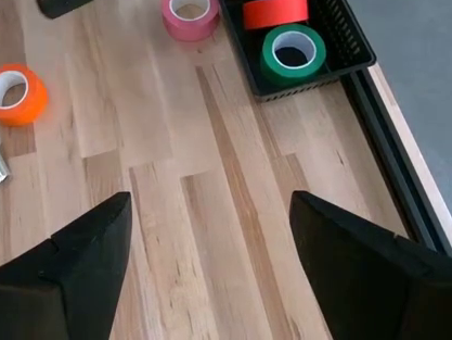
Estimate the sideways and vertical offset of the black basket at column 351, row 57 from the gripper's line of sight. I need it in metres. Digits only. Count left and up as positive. -0.149, +0.017
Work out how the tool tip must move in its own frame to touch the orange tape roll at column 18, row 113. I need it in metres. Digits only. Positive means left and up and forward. +0.173, -0.037, +0.238
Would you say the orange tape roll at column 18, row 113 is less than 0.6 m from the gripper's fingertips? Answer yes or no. yes
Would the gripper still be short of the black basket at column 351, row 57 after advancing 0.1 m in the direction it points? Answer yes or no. yes
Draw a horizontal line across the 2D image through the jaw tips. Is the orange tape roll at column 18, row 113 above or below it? above
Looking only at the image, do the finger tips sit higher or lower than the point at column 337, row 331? higher
